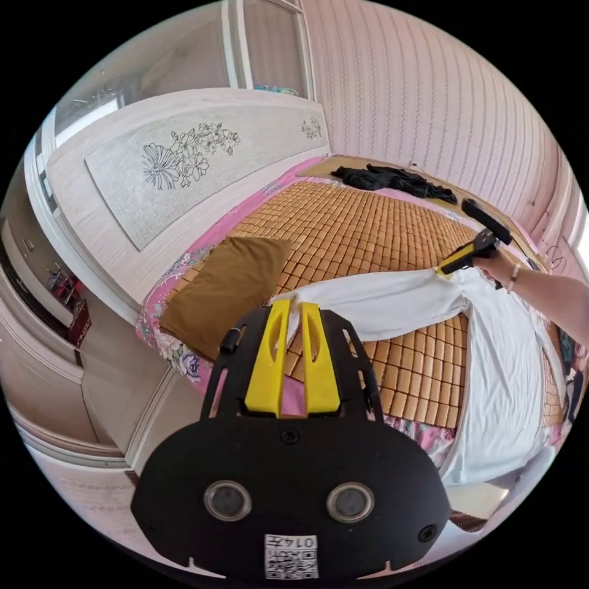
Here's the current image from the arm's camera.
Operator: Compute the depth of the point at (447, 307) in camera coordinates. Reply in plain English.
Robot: From the viewpoint of this photo, the point at (447, 307) is 38 centimeters away.
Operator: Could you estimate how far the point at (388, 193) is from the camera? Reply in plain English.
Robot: Measured from the camera, the point at (388, 193) is 88 centimeters away.
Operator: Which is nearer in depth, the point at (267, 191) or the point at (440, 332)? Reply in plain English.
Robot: The nearer to the camera, of the point at (267, 191) and the point at (440, 332), is the point at (440, 332).
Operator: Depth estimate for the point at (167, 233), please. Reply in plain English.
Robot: The camera sees the point at (167, 233) at a depth of 55 centimeters.
